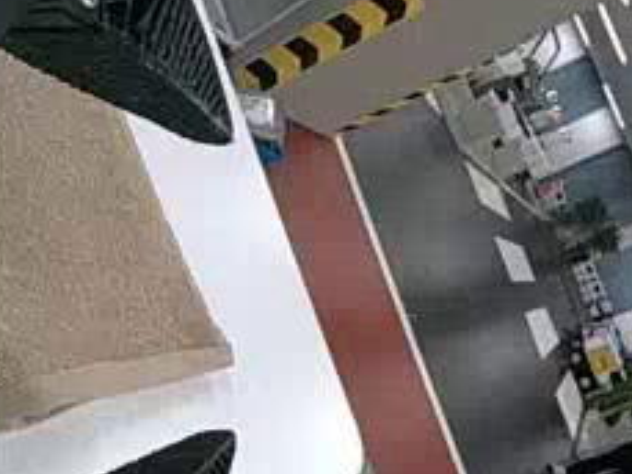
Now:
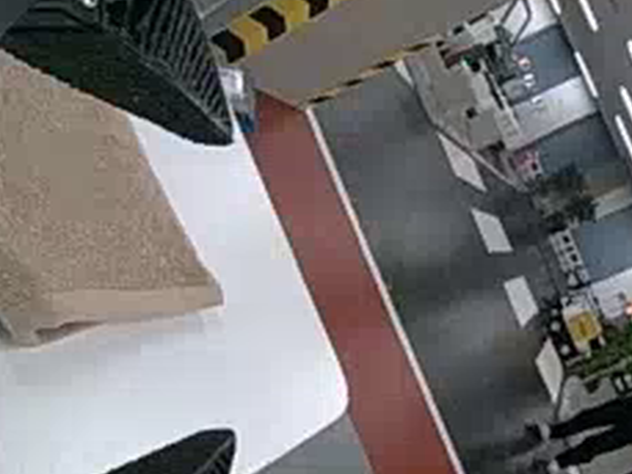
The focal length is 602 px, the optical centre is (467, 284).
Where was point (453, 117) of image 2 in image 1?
[481, 146]
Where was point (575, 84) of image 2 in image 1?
[602, 115]
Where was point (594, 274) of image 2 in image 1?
[617, 306]
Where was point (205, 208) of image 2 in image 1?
[221, 258]
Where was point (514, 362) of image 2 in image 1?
[533, 393]
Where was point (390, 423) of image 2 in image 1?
[406, 455]
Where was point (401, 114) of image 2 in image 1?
[429, 144]
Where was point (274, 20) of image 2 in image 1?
[307, 51]
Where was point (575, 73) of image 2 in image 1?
[602, 104]
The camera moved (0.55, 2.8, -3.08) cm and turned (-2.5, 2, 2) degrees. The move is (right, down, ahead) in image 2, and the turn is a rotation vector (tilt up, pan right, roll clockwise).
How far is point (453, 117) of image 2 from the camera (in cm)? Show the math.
In image 1: (481, 146)
Lens distortion: small
With the camera's turn undone = (481, 146) rotated by (2.5, -2, -2) degrees = (455, 118)
Disparity in x = 455 - 453 = 2 px, too small to triangulate
Depth ≈ 744.2 cm
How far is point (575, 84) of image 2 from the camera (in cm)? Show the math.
In image 1: (602, 115)
Lens distortion: small
With the camera's turn undone = (602, 115) rotated by (2.5, -2, -2) degrees = (575, 83)
Disparity in y = 83 - 84 = -1 px, too small to triangulate
Depth ≈ 1159.5 cm
